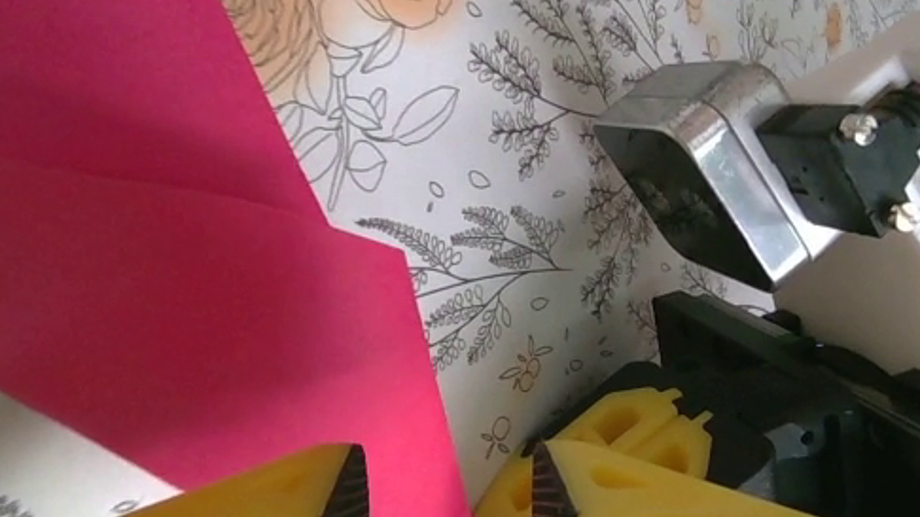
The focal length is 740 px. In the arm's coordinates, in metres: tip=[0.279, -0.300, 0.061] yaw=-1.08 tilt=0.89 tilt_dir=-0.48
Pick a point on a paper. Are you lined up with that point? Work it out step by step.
Paper: pixel (108, 222)
Going straight down, the gripper lands at: (268, 410)
Gap right in the picture: about -0.026 m
Gap up in the picture: about 0.032 m
Picture right, in the arm's axes = (cos(yaw), sin(yaw)) = (cos(-1.08), sin(-1.08)) = (0.471, -0.882)
Picture up, in the arm's axes = (-sin(yaw), cos(yaw)) = (0.882, 0.471)
Move = gap right * picture right + gap up * picture up = -0.026 * (0.471, -0.882) + 0.032 * (0.882, 0.471) = (0.016, 0.038) m
Goal = tip + move = (0.279, -0.300) + (0.016, 0.038) = (0.295, -0.262) m
Distance to move = sqrt(0.016^2 + 0.038^2) = 0.041 m
Lined up (within 0.02 m)? 0.041 >= 0.02, so no
